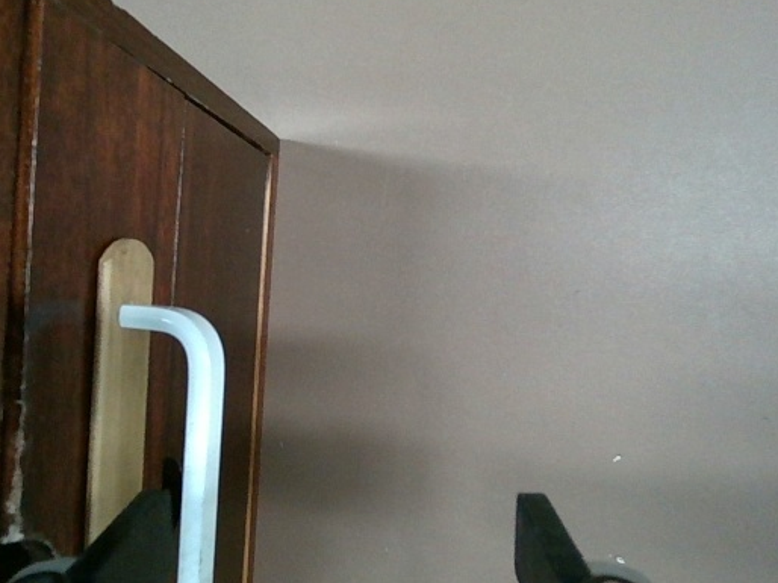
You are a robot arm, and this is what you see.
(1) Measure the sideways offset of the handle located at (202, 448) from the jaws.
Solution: Left 0.045 meters.
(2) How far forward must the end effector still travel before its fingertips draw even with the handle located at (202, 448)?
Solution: 0.018 meters.
